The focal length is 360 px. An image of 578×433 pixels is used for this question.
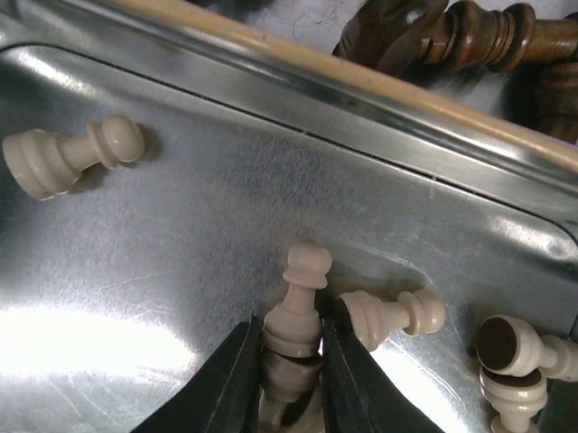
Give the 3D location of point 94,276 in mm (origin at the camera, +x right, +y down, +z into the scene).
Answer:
(-54, 16, 97)

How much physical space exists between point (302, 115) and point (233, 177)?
0.028m

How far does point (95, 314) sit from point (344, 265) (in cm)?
7.1

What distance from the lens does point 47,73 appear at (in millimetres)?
90

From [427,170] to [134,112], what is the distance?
0.260 ft

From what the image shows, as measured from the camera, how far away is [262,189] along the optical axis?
9.7 cm

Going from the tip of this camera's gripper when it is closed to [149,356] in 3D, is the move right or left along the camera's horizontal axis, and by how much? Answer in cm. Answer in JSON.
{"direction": "left", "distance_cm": 4.1}

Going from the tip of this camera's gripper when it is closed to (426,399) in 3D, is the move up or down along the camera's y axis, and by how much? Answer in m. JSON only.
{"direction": "down", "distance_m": 0.021}

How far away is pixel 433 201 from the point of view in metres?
0.100

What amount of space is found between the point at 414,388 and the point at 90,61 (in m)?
0.128

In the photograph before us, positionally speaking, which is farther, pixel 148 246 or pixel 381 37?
pixel 148 246

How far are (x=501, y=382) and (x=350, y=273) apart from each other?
4.9 centimetres

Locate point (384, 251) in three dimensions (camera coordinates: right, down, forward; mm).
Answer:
(27, 9, 101)

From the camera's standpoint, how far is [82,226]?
95 mm

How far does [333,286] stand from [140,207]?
0.190ft

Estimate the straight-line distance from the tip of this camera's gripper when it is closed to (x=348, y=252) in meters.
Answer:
0.029

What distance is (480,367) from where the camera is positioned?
101mm

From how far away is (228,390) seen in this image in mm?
60

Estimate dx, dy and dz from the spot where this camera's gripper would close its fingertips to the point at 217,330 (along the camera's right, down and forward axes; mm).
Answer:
(-21, -1, 5)

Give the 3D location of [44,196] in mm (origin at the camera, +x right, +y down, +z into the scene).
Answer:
(-58, -5, 83)

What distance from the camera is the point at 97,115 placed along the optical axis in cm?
9.2

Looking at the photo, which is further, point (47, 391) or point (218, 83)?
point (47, 391)

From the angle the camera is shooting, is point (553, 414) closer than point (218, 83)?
No

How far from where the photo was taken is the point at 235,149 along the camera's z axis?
0.096 metres

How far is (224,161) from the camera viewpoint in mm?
96
